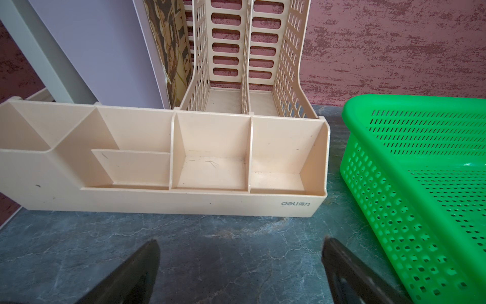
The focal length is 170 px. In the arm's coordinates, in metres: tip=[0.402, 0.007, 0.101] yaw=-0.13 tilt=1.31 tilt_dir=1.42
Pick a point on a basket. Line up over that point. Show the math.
Basket: at (414, 163)
Going straight down, the gripper lands at: (232, 289)
Offset right in the image ≈ 0.298 m
Offset up in the image ≈ 0.161 m
Image right, in the arm's axes = (cos(yaw), sin(yaw)) = (cos(-0.13), sin(-0.13)) = (0.992, -0.130)
Image up, in the arm's axes = (-sin(yaw), cos(yaw)) = (0.130, 0.992)
Move = offset right · image right + offset up · image up = 0.298 · (0.992, -0.130) + 0.161 · (0.130, 0.992) = (0.317, 0.121) m
Goal = tip + move = (0.402, 0.007) + (0.317, 0.121) = (0.719, 0.128) m
Distance to move = √(0.317² + 0.121²) = 0.339 m
Lined up already (within 0.02 m)? 0.339 ≥ 0.02, so no
